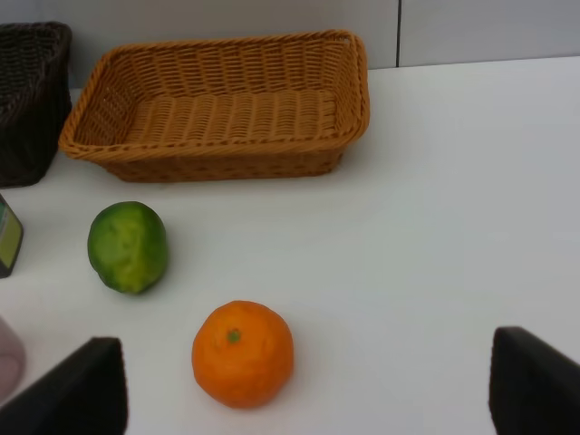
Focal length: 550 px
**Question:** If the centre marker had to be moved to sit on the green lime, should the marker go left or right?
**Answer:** Left.

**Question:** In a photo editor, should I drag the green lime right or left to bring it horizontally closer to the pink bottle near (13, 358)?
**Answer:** Left.

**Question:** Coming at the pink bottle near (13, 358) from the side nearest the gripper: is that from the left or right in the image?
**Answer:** Right.

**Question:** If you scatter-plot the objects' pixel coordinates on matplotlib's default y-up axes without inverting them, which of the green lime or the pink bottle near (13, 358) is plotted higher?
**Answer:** The pink bottle.

